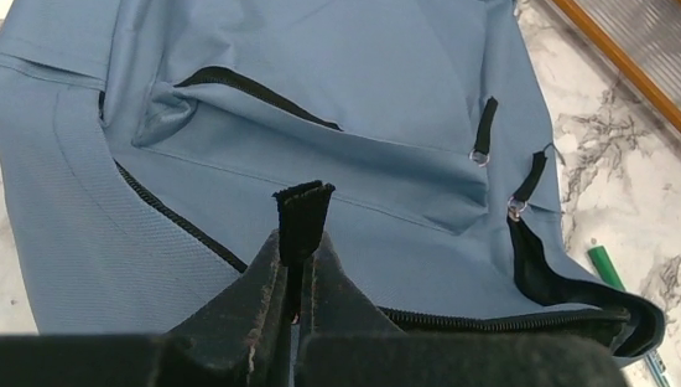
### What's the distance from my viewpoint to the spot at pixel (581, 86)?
Approximately 51.5 cm.

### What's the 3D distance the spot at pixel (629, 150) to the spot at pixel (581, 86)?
Approximately 7.5 cm.

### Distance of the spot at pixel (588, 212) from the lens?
Approximately 46.1 cm.

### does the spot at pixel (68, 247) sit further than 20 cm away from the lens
Yes.

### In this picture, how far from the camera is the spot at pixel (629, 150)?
Approximately 50.9 cm.

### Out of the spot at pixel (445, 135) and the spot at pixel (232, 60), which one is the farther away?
The spot at pixel (445, 135).

